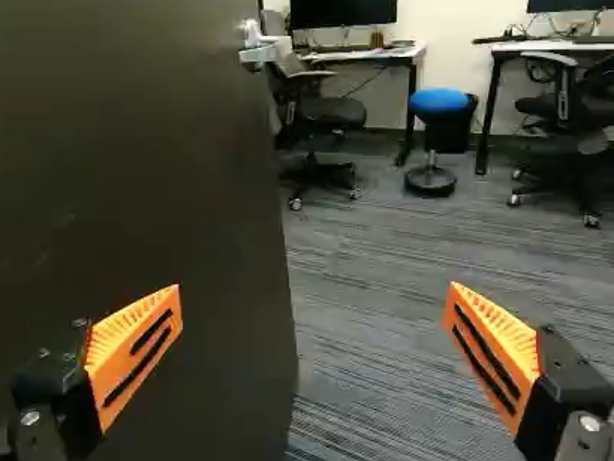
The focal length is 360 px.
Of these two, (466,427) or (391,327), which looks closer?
(466,427)

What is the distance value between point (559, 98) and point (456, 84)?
3.583ft

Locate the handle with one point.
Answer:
(258,48)

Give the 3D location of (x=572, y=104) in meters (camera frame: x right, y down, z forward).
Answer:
(1.225, -0.586, 1.617)

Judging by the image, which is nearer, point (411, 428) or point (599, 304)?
point (411, 428)

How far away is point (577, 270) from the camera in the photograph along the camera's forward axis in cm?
152.0

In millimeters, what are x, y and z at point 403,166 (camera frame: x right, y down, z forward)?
(702, -466, 2577)

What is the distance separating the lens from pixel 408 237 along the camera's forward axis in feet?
5.980

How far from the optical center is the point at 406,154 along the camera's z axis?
270.0 centimetres

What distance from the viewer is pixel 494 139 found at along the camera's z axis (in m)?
2.738

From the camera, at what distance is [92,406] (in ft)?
0.398

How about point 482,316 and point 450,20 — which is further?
point 450,20

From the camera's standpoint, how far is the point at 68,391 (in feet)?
0.367

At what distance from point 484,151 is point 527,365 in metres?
2.667

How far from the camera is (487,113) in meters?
2.405

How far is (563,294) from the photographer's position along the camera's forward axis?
1409mm

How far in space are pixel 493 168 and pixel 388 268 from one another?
137.4 cm

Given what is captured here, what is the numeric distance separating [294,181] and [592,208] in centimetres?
168.6
